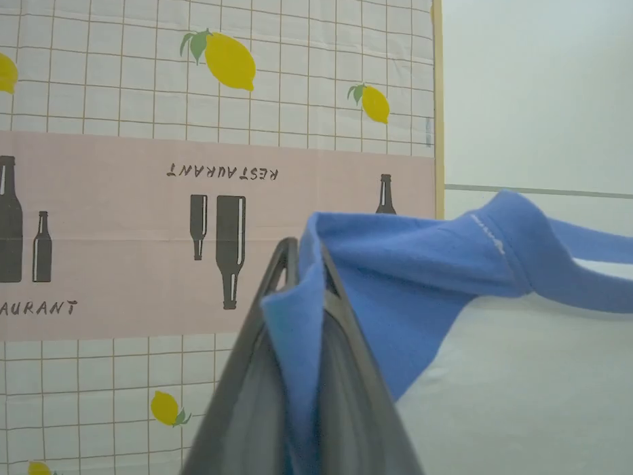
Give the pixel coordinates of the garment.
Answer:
(533, 372)

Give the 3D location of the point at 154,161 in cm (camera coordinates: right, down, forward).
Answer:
(-24.5, -11.5, 47.7)

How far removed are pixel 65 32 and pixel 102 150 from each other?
0.597ft

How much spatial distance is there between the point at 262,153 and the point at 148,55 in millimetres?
227

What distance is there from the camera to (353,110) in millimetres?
578

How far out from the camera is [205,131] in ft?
1.636

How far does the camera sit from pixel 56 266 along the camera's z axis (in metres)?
0.439

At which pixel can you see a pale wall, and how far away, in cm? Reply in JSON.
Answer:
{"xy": [566, 94], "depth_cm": 94.5}

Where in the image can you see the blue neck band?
[600,291]

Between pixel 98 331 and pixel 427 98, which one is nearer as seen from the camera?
pixel 98 331

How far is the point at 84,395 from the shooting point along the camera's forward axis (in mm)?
456

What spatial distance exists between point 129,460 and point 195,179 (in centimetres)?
43.8

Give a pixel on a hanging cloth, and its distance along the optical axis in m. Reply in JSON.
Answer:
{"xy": [58, 196], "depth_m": 0.438}

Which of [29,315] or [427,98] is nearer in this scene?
[29,315]

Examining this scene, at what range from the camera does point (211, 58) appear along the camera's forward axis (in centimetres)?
49.8

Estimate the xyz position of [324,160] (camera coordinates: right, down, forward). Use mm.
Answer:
(14, -133, 563)

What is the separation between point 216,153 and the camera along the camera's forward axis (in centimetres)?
50.5

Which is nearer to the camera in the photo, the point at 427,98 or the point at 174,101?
the point at 174,101

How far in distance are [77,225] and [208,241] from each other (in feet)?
0.618

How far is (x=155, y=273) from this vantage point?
18.93 inches

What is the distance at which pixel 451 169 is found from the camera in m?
0.831
